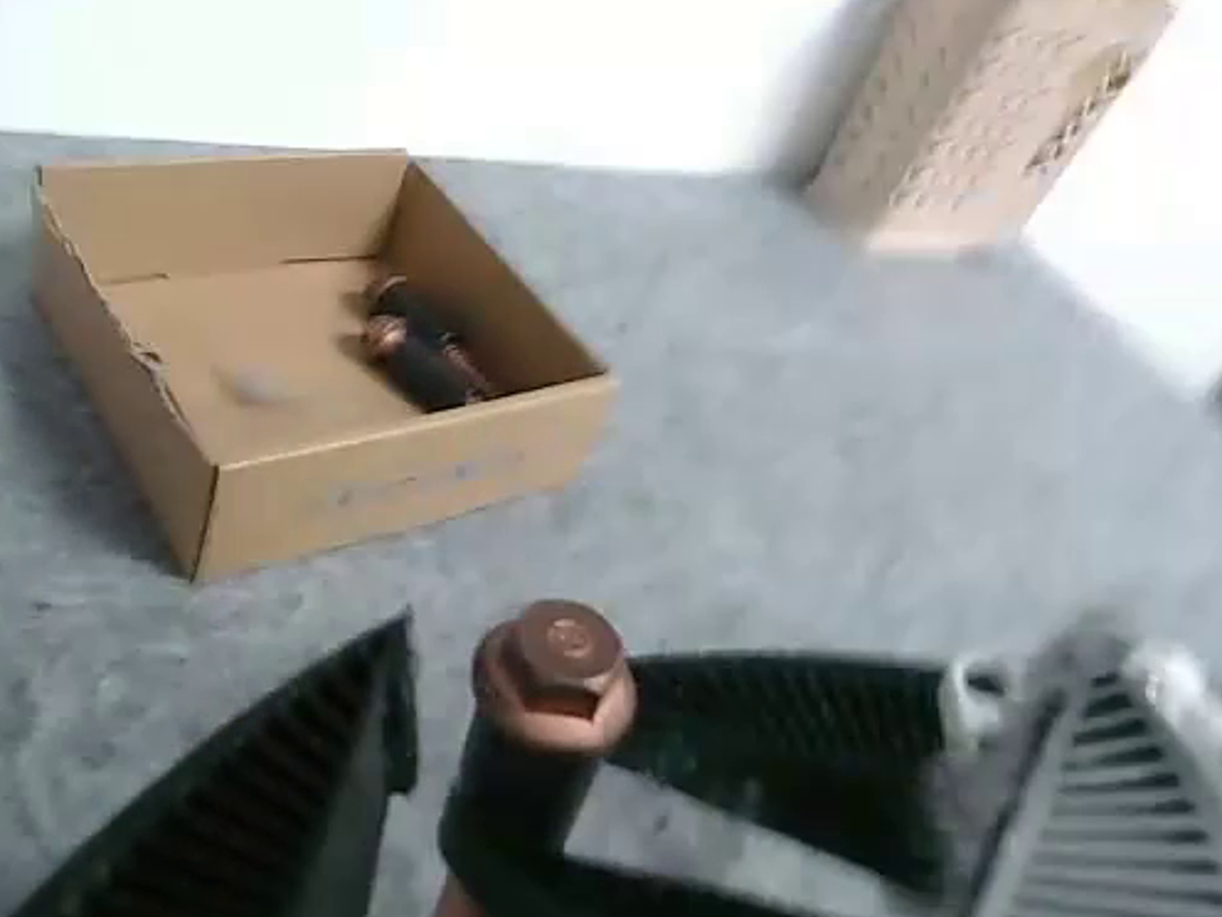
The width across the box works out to 16 centimetres.
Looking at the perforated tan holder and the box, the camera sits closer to the box.
